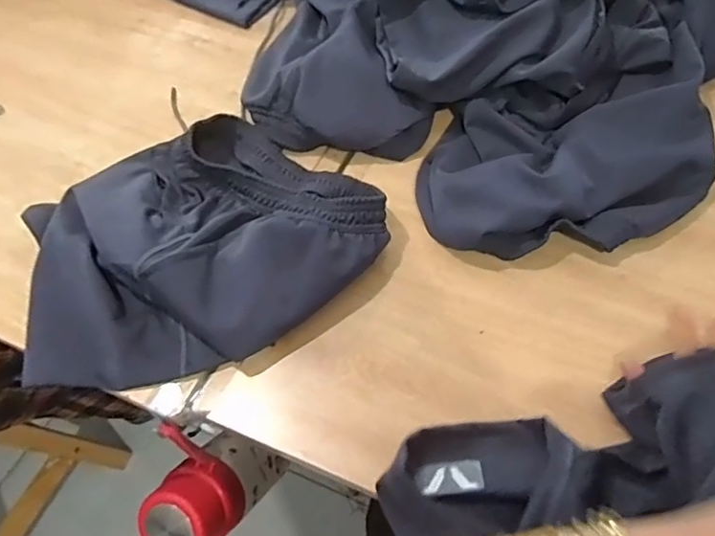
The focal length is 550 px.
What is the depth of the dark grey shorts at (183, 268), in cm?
55.2
